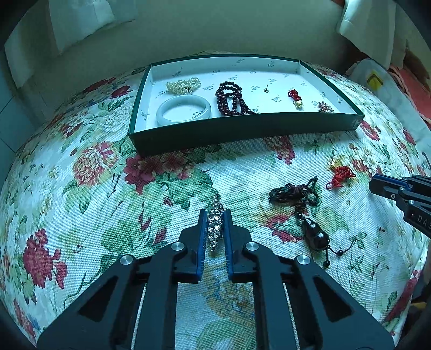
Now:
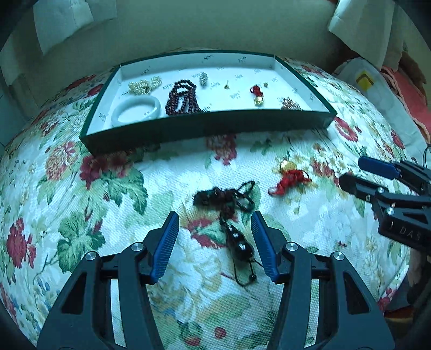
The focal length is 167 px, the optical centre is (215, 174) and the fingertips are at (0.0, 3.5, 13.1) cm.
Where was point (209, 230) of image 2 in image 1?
[287, 225]
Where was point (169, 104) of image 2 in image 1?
[221, 104]
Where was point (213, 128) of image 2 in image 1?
[268, 129]
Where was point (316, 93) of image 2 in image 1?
[344, 97]
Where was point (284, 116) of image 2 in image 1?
[323, 119]
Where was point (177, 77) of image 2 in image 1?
[214, 79]
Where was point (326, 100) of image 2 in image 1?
[353, 104]
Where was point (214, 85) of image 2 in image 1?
[254, 88]
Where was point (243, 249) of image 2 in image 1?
[322, 238]
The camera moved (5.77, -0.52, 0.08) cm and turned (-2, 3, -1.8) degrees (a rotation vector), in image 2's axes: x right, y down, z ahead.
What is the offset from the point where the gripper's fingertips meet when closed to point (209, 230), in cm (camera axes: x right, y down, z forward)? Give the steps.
Same point in image 1: (287, 225)
Lens distortion: too large to triangulate
Estimated depth ≈ 13.0 cm
Right of the camera ≈ -0.4 cm
Down from the camera ≈ 4.6 cm
Offset = (right, down, depth) - fingertips = (-0.4, 4.6, 13.0) - (0.0, 3.5, 13.1) = (-0.4, 1.1, -0.1) cm
Would the fingertips close on that exact spot? maybe
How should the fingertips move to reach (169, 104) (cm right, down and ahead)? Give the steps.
Same point in image 1: (221, 104)
Lens distortion: too large to triangulate
Estimated depth ≈ 18.9 cm
Right of the camera ≈ -5.7 cm
Down from the camera ≈ -8.7 cm
Offset = (right, down, depth) - fingertips = (-5.7, -8.7, 18.9) - (0.0, 3.5, 13.1) = (-5.7, -12.2, 5.8) cm
Would the fingertips close on that exact spot? no
